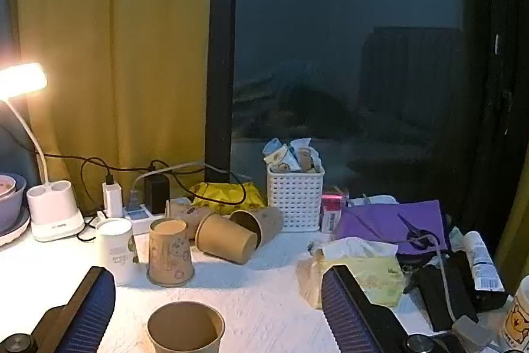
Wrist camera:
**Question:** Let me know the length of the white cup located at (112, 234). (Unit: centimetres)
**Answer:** 10

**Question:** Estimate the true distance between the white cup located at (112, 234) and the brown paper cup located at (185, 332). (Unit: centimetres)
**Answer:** 20

